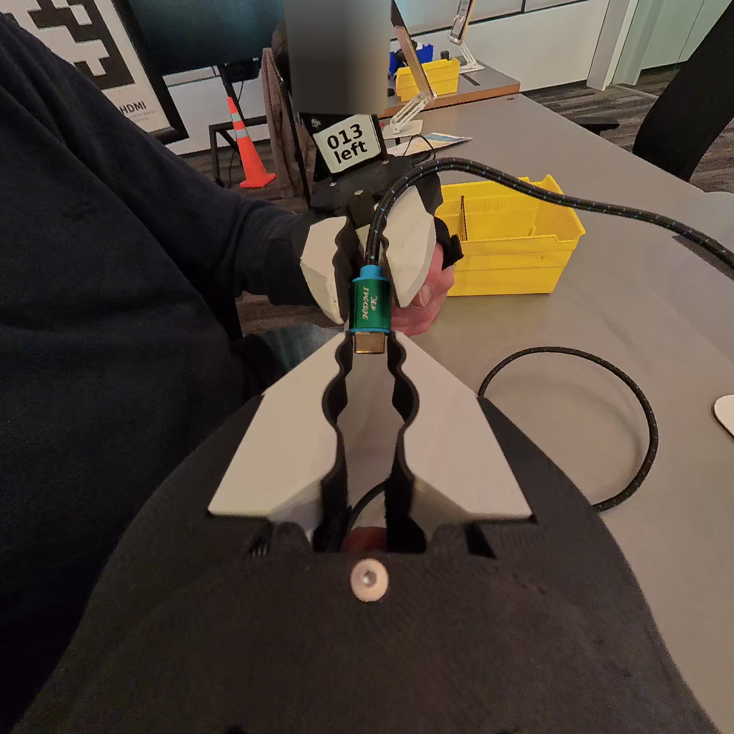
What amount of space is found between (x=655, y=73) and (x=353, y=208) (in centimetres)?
616.2

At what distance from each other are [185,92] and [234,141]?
117.0 cm

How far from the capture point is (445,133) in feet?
3.888

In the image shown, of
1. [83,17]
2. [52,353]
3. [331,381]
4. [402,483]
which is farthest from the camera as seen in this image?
[83,17]

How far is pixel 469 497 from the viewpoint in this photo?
67mm

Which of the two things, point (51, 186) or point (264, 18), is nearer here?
point (51, 186)

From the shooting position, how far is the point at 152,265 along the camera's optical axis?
32.1 centimetres

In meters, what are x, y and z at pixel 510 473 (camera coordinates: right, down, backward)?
(0.033, 0.024, -0.072)

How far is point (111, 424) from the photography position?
9.65 inches

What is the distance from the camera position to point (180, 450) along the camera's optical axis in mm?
280

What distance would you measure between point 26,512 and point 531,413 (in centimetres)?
44.2

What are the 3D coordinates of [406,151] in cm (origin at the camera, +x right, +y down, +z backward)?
(13.6, -73.3, -105.4)

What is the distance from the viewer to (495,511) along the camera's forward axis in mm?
64

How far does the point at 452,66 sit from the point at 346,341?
192.7 cm

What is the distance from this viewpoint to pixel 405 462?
7.4 cm

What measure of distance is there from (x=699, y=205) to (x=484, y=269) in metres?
0.508

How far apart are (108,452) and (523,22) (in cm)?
565.8

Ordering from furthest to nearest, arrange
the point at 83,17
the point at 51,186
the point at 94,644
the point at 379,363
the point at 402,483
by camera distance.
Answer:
1. the point at 83,17
2. the point at 379,363
3. the point at 51,186
4. the point at 402,483
5. the point at 94,644

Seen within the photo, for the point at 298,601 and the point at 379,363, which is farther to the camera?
the point at 379,363

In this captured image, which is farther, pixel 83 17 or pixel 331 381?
pixel 83 17

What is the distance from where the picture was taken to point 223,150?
13.764 ft

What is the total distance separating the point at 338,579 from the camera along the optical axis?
1.96 inches

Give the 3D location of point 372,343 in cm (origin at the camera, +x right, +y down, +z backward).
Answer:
(0.2, -1.1, -14.5)
